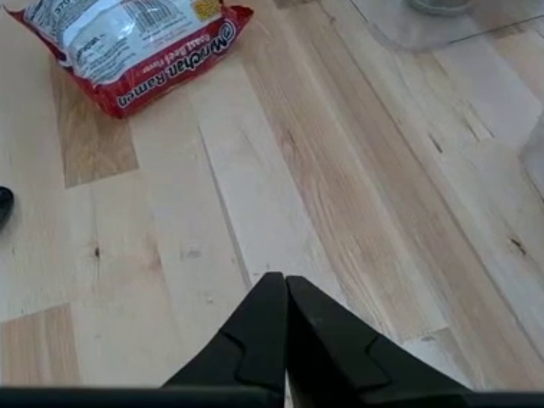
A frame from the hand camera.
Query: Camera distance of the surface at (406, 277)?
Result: Estimated at 252 mm.
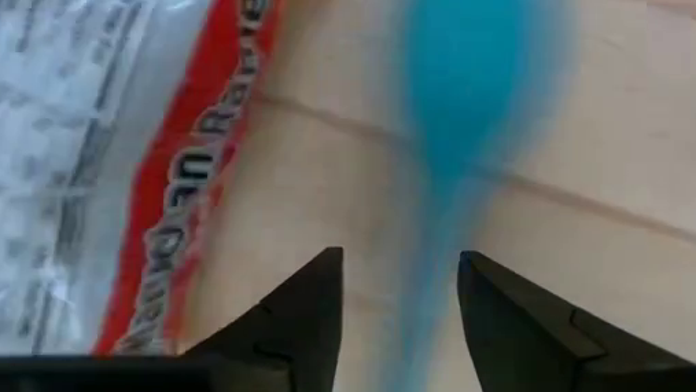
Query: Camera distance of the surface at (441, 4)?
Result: Estimated at 98 mm.
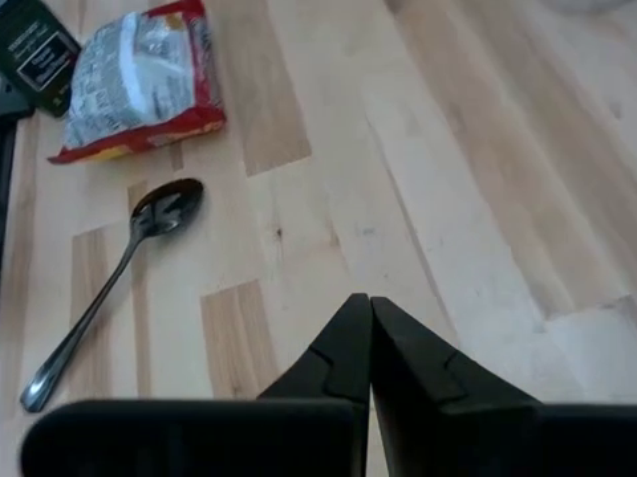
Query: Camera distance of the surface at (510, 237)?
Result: Estimated at 233 mm.
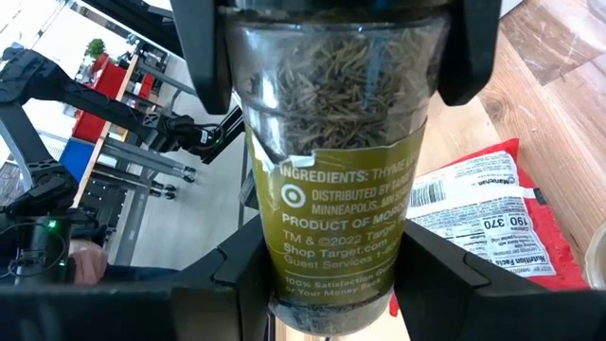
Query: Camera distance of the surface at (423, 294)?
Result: Estimated at 76 mm.
